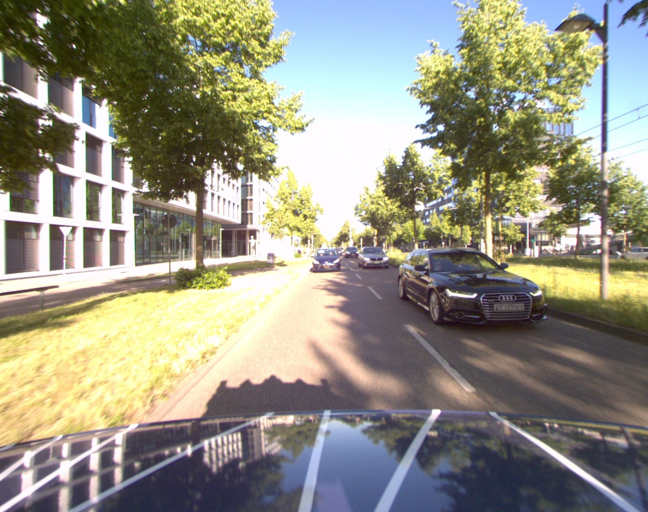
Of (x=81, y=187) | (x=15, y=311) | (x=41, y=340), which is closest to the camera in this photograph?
(x=41, y=340)

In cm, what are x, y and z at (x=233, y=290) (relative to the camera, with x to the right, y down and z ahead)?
(-342, 129, 1222)

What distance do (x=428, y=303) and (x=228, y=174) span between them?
1092 cm

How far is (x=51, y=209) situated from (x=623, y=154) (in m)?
36.3

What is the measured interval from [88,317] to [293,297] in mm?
5485

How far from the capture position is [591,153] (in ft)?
71.3

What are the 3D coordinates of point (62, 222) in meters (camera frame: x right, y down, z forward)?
(-16.78, -2.13, 20.87)

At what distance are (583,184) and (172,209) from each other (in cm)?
4011

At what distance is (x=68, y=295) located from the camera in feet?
43.4

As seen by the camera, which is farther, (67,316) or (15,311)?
(15,311)

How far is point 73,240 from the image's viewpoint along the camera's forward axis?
22.2 meters

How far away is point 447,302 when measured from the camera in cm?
639

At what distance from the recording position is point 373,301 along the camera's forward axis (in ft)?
31.8

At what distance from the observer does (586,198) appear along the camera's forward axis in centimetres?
2069

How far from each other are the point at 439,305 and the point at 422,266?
2407 mm

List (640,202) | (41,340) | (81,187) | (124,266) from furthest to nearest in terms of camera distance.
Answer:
(640,202), (124,266), (81,187), (41,340)

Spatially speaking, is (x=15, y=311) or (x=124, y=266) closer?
(x=15, y=311)

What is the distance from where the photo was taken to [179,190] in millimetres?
11231

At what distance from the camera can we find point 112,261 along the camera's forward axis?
26.0 metres

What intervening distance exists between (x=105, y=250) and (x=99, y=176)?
564cm

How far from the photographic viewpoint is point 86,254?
2337cm

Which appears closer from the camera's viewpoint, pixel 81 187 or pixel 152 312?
pixel 152 312

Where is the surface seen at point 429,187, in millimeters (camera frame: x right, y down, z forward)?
(6677, -4314, 20220)
